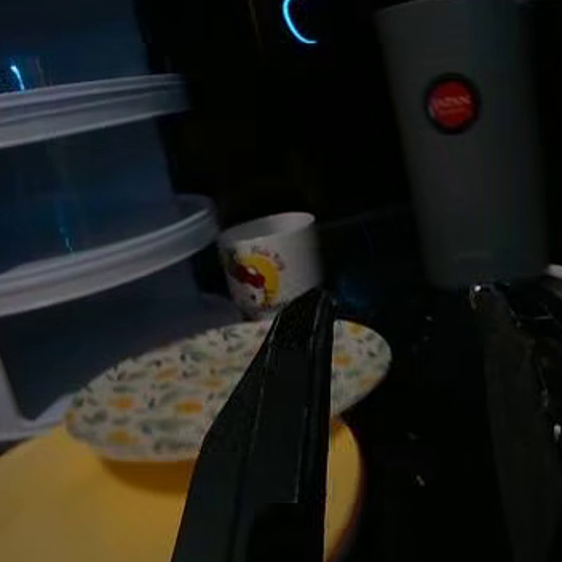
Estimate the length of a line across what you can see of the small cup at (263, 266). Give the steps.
Actual size: about 7.6 cm
Edge pixels: (228, 277), (316, 250)
Size in pixels = sqrt((316 - 228)^2 + (277 - 250)^2) = 92 px
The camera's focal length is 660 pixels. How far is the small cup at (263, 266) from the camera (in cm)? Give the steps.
Distance = focal length * actual size / size in pixels = 660 * 7.6 / 92 = 54.5 cm
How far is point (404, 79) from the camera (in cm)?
52.0
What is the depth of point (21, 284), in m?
0.403
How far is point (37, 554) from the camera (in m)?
0.291
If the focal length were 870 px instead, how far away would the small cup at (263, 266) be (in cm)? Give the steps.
Distance = focal length * actual size / size in pixels = 870 * 7.6 / 92 = 71.9 cm
